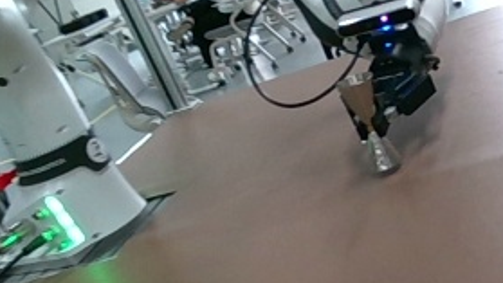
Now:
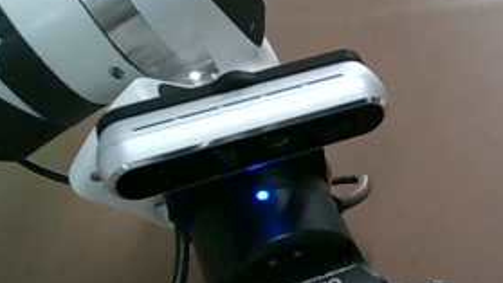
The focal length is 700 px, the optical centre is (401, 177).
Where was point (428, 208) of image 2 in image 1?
out of view
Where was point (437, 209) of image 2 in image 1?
out of view
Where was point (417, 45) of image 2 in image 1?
[443, 192]
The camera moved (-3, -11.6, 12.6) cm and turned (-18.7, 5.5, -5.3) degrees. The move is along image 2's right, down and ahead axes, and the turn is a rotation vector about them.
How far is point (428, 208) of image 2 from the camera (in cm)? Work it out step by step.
In image 1: out of view, so can't triangulate
Depth ≈ 46.5 cm
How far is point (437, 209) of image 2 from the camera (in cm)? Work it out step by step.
In image 1: out of view, so can't triangulate
Depth ≈ 46.2 cm
